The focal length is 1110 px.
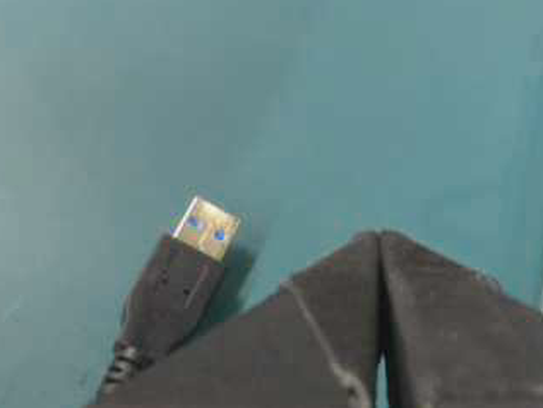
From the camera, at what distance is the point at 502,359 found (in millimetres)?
89

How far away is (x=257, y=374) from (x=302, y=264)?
16.7 cm

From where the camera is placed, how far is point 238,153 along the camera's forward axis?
10.67 inches

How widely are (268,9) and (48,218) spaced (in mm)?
87

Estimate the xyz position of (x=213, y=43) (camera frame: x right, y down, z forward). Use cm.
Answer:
(-1.5, -4.2, 29.2)

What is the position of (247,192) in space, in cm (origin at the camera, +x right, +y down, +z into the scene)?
(-0.6, -0.3, 26.4)

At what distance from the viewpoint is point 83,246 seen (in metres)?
0.25

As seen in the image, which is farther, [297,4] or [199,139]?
[297,4]

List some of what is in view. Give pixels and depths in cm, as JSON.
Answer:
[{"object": "plug", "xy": [182, 283], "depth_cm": 23.9}]

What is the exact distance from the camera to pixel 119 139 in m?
0.27

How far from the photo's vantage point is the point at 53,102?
27.6 centimetres

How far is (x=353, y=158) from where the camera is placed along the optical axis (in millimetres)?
273

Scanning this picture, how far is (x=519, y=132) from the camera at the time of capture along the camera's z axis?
282 mm

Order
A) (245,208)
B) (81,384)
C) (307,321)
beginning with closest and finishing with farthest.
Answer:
(307,321)
(81,384)
(245,208)

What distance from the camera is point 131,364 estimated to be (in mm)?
231

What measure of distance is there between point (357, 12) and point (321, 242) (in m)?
0.08

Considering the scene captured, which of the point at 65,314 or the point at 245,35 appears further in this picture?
the point at 245,35

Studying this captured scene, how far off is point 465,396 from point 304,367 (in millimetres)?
14
